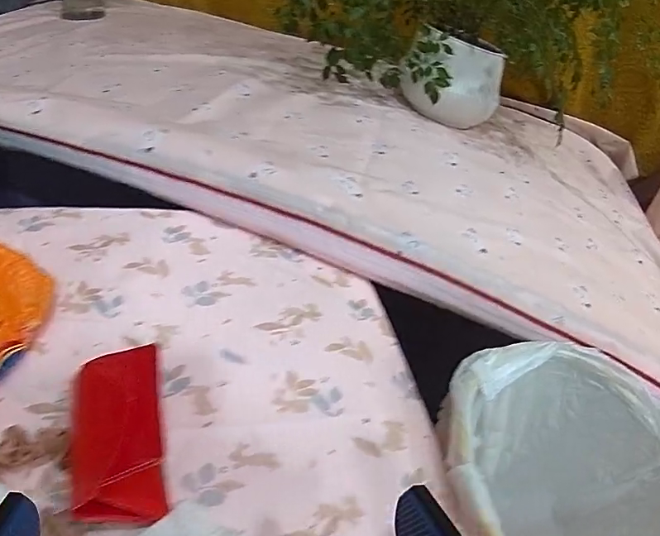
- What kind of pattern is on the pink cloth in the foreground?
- Grey-blue and tan leaf-like prints
- Point [295, 201] is how far from the camera? No need to be exact.
- The estimated depth of point [295, 201] from the camera is 434 millimetres.
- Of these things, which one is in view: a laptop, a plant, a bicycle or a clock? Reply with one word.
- Plant
- i need the depth for point [533, 303]
No need to be exact.
- Point [533, 303] is at a depth of 424 millimetres.
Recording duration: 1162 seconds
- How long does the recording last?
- The recording lasts 1162 seconds.
- Out of point [575, 489] and point [419, 3], which is closer in?
- Looking at point [575, 489] and point [419, 3], what sits nearer the lens is point [575, 489].
- Say whether the red packet @ [121, 448] sits closer to the lens than point [173, 397] does. Reply YES or NO.
- YES.
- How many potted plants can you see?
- There is one potted plant.
